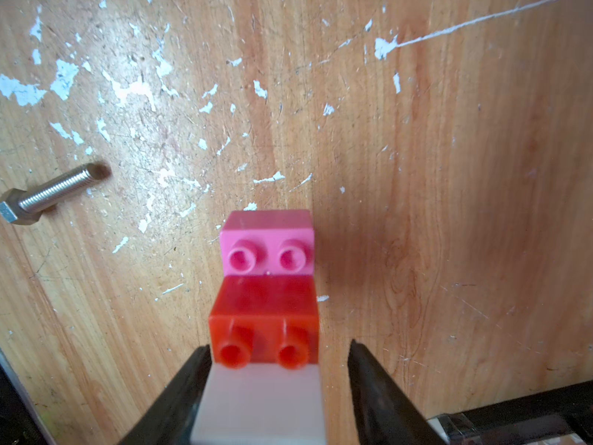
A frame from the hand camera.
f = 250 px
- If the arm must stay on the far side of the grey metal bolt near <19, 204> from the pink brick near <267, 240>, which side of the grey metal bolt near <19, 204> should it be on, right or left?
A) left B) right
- A
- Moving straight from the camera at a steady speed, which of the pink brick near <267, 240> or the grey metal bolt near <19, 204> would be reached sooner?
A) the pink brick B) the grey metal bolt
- A
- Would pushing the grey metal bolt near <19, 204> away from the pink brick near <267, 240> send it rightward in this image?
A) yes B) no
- B
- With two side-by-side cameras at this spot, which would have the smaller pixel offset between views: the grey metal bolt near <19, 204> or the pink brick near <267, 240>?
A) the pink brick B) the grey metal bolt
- B
